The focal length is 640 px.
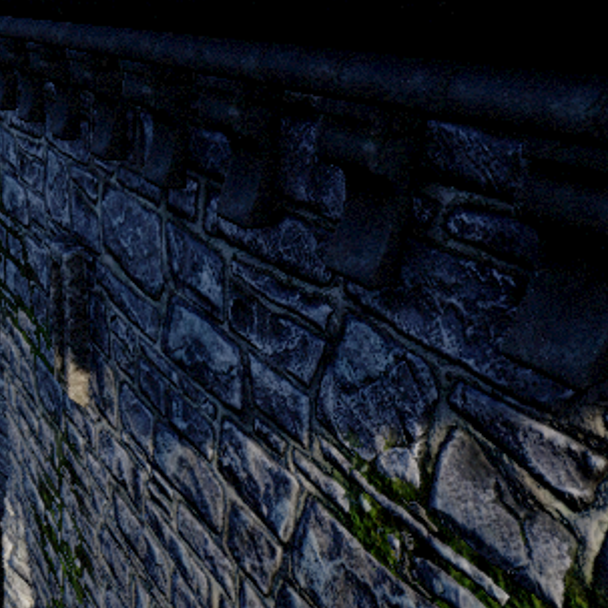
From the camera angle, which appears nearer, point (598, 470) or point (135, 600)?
point (598, 470)

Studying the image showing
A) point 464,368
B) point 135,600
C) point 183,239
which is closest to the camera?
point 464,368

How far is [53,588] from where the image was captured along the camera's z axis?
9.93 m

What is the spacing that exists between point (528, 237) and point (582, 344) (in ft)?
1.58

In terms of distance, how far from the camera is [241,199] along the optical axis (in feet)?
12.3

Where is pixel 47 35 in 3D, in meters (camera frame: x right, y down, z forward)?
(-2.12, -2.21, 4.97)

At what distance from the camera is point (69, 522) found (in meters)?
8.50

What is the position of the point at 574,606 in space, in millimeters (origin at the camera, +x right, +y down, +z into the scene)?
(1057, 1217, 2809)

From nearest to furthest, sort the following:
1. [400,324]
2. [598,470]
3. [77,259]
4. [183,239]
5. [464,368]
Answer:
[598,470]
[464,368]
[400,324]
[183,239]
[77,259]

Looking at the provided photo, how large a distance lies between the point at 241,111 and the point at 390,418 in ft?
5.88

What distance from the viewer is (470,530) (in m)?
3.14

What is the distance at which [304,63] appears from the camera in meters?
2.80

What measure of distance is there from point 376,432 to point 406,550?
0.63 m

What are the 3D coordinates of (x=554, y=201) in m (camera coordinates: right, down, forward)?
(0.76, -0.32, 2.16)

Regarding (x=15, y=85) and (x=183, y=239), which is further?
(x=15, y=85)

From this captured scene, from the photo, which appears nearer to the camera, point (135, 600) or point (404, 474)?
point (404, 474)

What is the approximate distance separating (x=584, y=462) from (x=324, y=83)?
5.96 ft

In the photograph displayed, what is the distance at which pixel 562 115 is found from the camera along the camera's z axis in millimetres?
2022

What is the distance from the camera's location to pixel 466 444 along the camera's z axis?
3068 millimetres

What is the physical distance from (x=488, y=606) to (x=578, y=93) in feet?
7.59

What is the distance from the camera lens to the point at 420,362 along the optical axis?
3.18m

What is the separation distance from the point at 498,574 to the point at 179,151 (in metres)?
3.15

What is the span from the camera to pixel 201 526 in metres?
5.32
